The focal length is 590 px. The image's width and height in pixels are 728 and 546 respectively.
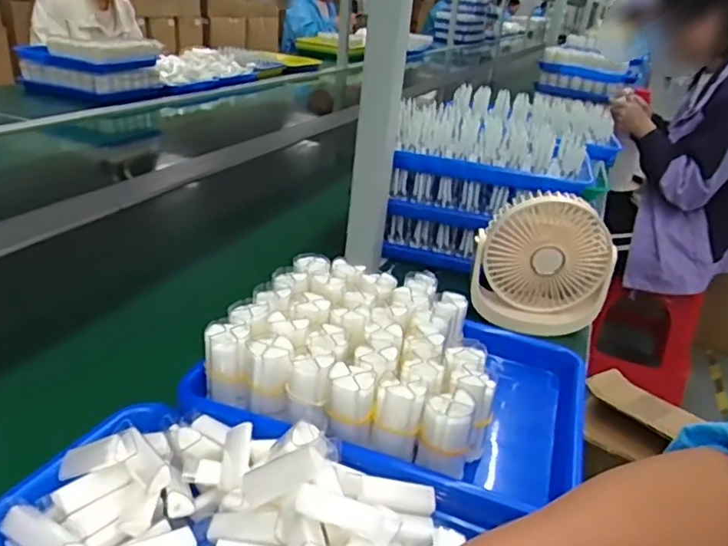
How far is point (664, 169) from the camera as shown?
4.644 feet

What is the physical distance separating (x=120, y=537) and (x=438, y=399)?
23.1 cm

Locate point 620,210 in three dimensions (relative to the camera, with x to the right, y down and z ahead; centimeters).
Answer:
(72.0, -17.5, 164.2)

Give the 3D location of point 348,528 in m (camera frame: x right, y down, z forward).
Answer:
(-0.009, 0.157, 0.366)

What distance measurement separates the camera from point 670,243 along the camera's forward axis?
5.024 feet

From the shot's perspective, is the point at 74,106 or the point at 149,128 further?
the point at 149,128

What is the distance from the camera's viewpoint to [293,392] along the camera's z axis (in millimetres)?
471

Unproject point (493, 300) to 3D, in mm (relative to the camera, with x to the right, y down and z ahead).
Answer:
(159, 33, 723)

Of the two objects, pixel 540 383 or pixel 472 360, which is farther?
pixel 540 383

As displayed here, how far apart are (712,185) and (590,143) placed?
1.981 ft

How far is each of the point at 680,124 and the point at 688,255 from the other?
1.159 feet

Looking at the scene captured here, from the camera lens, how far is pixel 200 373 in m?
0.510

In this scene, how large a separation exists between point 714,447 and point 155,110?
1.692 m

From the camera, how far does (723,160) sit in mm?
1311

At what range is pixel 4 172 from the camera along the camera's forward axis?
1.372 m

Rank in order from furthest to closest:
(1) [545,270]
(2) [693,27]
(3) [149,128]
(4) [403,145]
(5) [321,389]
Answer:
(3) [149,128] → (2) [693,27] → (4) [403,145] → (1) [545,270] → (5) [321,389]

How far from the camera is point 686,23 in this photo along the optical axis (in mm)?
1344

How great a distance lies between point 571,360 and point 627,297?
1.196m

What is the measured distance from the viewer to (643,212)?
150.9 cm

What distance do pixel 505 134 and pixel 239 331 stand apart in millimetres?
513

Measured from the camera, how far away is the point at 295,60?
7.632ft

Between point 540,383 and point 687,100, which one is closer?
point 540,383

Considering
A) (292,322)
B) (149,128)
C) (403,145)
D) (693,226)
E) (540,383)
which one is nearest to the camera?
(292,322)
